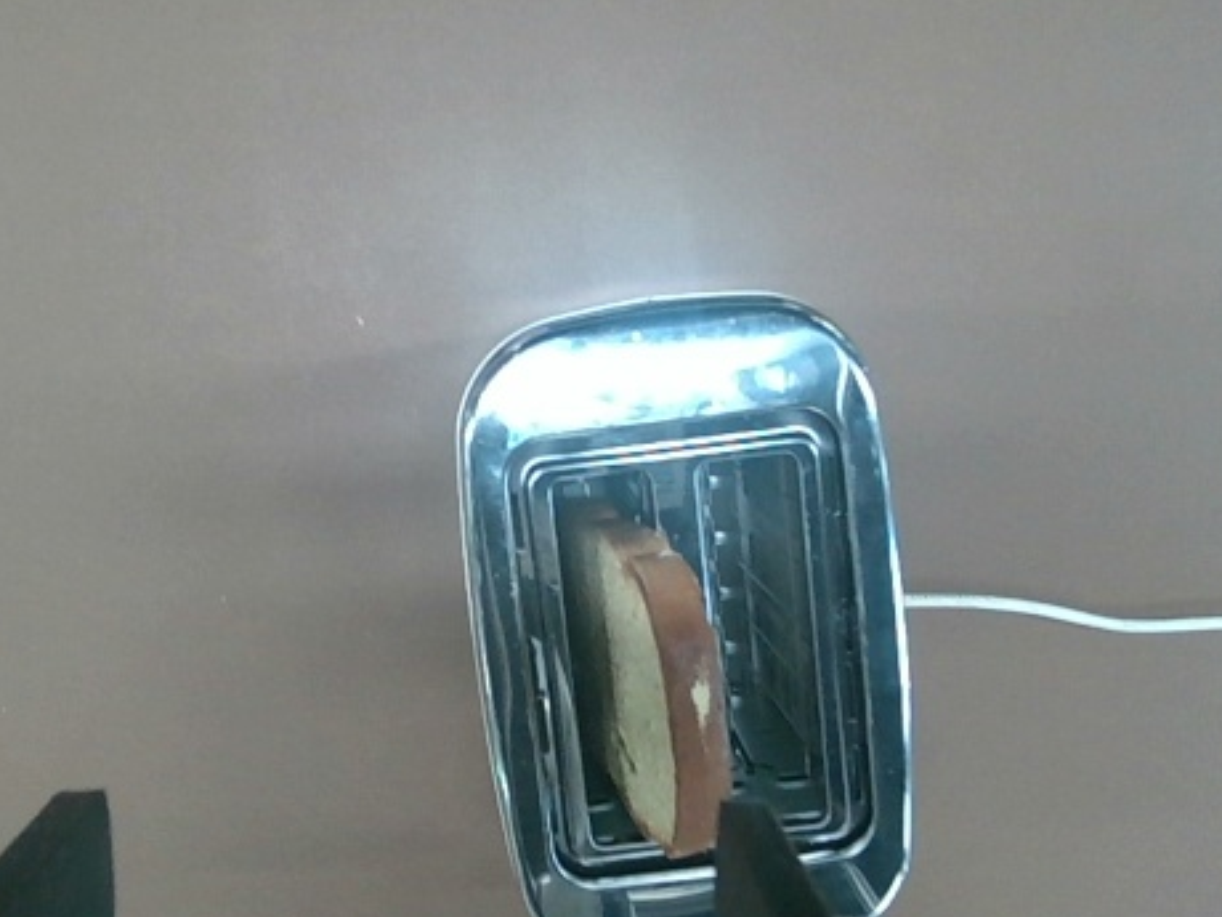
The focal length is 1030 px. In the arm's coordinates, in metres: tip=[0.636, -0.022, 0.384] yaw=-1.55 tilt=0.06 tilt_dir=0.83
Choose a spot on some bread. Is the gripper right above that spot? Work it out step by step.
Bread: pixel (649, 663)
Spot straight below the gripper: (481, 568)
Error right in the image ≈ 0.056 m
Error up in the image ≈ -0.022 m
Image right, in the arm's axes = (cos(yaw), sin(yaw)) = (cos(-1.55), sin(-1.55)) = (0.021, -1.000)
Image up, in the arm's axes = (-sin(yaw), cos(yaw)) = (1.000, 0.021)
Move = error right × image right + error up × image up = 0.056 × (0.021, -1.000) + (-0.022) × (1.000, 0.021) = (-0.021, -0.056) m
Target = tip + move = (0.636, -0.022) + (-0.021, -0.056) = (0.615, -0.078) m
Length of the move = √((-0.021)² + (-0.056)²) = 0.060 m
Lined up (within 0.02 m)? 0.060 ≥ 0.02, so no
